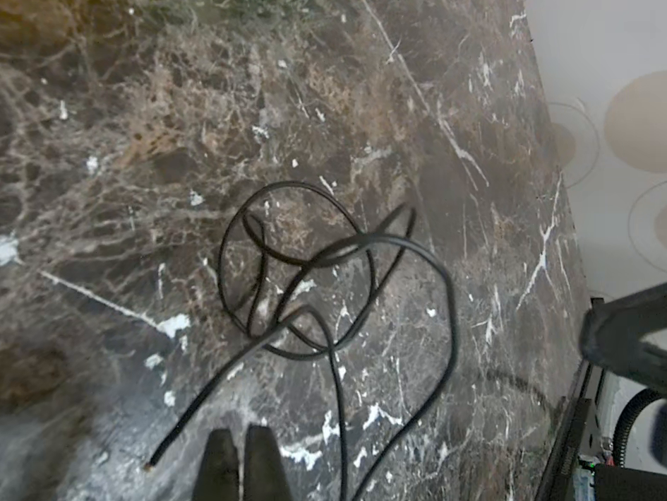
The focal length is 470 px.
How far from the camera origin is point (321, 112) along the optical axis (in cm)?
19.5

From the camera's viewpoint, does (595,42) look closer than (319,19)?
No

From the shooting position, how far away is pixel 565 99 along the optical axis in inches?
24.74

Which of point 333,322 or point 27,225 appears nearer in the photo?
point 27,225

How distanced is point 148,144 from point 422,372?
0.561ft

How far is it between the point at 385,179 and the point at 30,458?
0.180 metres

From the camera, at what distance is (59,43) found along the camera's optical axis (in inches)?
3.96

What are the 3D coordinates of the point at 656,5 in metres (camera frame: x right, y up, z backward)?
(0.341, 0.252, -0.565)

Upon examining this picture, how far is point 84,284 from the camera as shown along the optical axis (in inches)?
4.07

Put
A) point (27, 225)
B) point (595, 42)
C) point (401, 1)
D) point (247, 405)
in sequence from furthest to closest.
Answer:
1. point (595, 42)
2. point (401, 1)
3. point (247, 405)
4. point (27, 225)

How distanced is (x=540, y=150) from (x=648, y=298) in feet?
1.243

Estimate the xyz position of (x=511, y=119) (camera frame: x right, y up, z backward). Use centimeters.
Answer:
(14.9, 10.9, -44.0)

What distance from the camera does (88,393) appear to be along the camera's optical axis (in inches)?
4.08

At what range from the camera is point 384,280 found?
0.220m

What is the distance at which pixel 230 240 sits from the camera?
0.145m

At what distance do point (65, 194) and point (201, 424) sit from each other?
0.068 metres

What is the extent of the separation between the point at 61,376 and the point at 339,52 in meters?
0.171

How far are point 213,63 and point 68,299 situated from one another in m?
0.083

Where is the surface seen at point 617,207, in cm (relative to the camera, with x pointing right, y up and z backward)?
(32.5, 5.3, -63.7)

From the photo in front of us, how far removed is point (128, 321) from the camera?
113 mm

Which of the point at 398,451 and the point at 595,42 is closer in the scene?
the point at 398,451

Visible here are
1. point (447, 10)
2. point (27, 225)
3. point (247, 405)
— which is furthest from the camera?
point (447, 10)

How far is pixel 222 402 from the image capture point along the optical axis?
0.137 meters
